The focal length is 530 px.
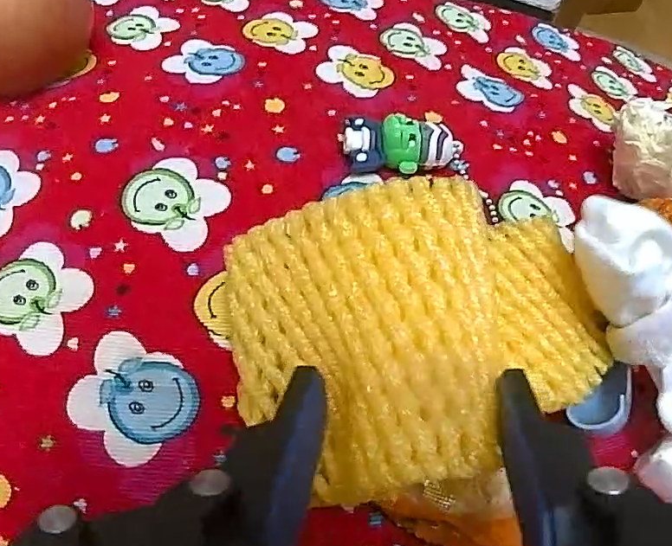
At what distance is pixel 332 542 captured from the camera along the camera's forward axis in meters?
0.13

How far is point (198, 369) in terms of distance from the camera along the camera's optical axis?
150 mm

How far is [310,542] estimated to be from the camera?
5.08 inches

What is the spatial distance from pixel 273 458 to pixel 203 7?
0.25 meters

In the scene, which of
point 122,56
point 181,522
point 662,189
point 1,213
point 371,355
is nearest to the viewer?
point 181,522

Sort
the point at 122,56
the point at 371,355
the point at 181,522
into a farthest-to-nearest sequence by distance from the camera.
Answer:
the point at 122,56 > the point at 371,355 > the point at 181,522

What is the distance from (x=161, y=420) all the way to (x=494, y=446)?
8.9cm

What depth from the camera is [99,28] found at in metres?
0.23

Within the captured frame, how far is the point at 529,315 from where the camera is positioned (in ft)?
0.45

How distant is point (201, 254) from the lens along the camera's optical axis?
0.17m

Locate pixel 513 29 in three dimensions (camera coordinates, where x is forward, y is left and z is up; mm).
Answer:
(310, -113, 161)

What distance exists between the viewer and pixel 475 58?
0.28 metres

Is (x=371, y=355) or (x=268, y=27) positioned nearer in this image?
(x=371, y=355)

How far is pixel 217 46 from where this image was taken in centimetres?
23.9

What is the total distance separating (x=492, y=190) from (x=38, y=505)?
200 millimetres

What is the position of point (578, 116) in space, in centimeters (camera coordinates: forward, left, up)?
(26.6, -13.4, 8.8)

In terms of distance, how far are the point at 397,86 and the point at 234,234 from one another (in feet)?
0.39

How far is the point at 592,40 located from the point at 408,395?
1.131 feet

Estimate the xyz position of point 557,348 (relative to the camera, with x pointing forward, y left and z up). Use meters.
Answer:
(0.134, -0.059, -0.021)

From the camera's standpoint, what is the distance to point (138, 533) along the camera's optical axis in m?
0.07

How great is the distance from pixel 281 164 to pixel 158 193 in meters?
0.05

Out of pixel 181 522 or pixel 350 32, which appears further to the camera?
pixel 350 32

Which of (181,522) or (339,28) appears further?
(339,28)
